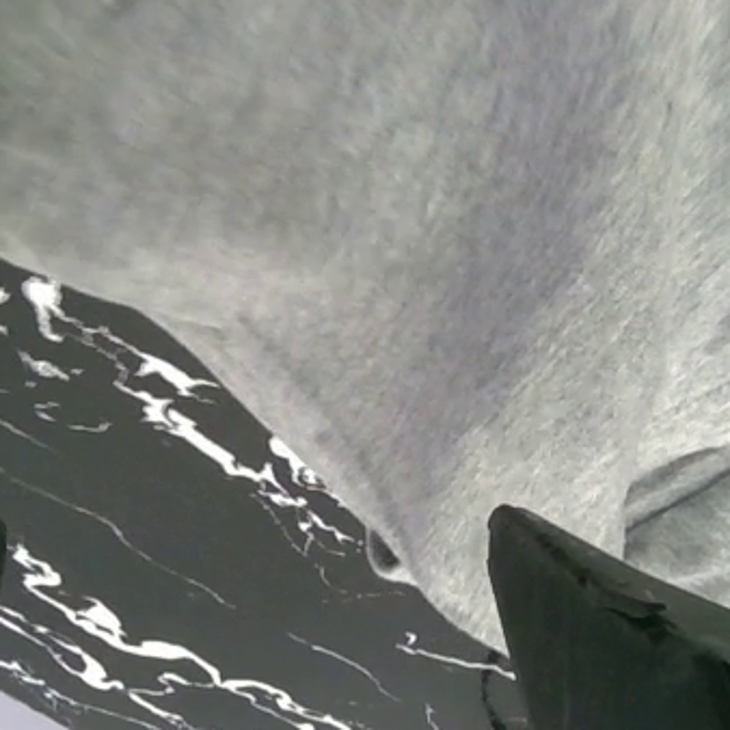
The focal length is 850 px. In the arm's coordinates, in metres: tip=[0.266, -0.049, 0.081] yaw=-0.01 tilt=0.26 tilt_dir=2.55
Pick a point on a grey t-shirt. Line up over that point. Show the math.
Grey t-shirt: at (536, 193)
Where the gripper would land: (303, 343)
Offset right in the picture ≈ 0.040 m
Offset up in the picture ≈ 0.048 m
Picture right, in the arm's axes = (cos(yaw), sin(yaw)) = (cos(-0.01), sin(-0.01)) = (1.000, -0.010)
Picture up, in the arm's axes = (-sin(yaw), cos(yaw)) = (0.010, 1.000)
Move = offset right × picture right + offset up × picture up = 0.040 × (1.000, -0.010) + 0.048 × (0.010, 1.000) = (0.040, 0.048) m
Target = tip + move = (0.266, -0.049) + (0.040, 0.048) = (0.306, -0.001) m
Length of the move = √(0.040² + 0.048²) = 0.062 m
Already lined up (within 0.02 m)? 0.062 ≥ 0.02, so no
